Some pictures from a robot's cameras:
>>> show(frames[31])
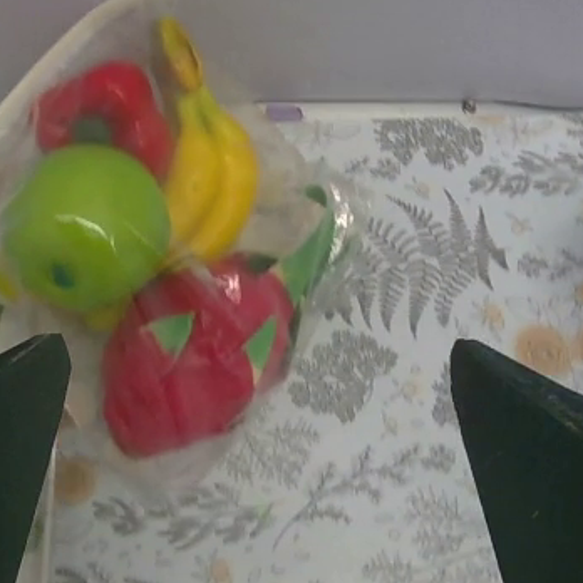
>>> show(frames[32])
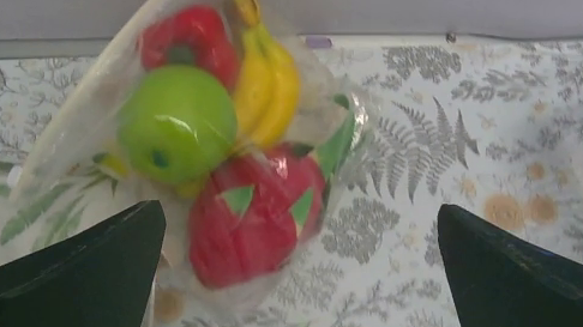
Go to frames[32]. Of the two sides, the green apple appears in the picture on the left.
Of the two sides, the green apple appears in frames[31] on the left.
